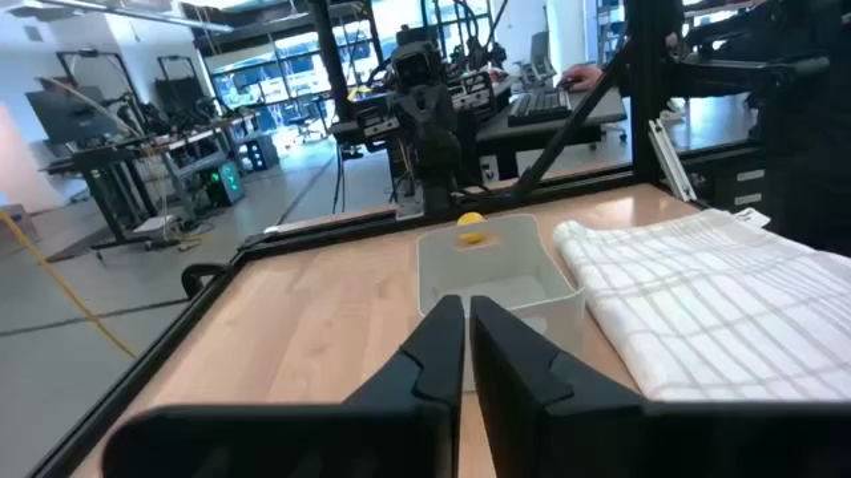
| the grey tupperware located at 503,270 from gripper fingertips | 41.5cm. |
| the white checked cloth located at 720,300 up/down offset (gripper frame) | 12.3cm down. |
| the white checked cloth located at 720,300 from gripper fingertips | 37.1cm. |
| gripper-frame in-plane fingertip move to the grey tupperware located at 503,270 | 7.7cm right; 15.1cm down. |
